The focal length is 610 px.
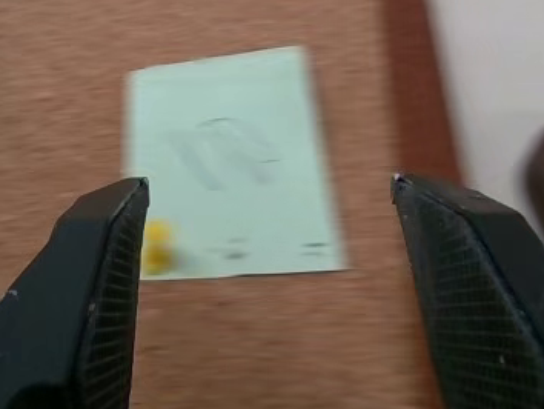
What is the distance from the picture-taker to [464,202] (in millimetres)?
87

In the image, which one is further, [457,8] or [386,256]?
[457,8]

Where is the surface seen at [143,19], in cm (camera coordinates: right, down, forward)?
(-4.2, -6.1, 19.2)

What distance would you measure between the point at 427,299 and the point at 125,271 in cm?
4.9

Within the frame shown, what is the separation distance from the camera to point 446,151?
0.17 m

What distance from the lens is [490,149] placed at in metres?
0.18

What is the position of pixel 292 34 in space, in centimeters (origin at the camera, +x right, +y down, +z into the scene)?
(0.7, -5.5, 19.3)

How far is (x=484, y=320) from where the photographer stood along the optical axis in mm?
74

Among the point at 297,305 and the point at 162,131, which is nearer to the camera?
the point at 297,305

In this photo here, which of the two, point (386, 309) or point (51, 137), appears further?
point (51, 137)

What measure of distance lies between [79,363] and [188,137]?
0.11 metres

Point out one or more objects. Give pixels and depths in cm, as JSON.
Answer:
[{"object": "green note", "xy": [231, 163], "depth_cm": 15.7}]

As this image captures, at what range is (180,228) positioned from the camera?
0.472ft

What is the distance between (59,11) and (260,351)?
0.13 metres

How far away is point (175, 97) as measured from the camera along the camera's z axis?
17.0 centimetres

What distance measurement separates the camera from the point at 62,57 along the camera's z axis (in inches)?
7.00

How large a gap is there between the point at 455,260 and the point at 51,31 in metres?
0.15

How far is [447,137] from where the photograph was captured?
16.8cm
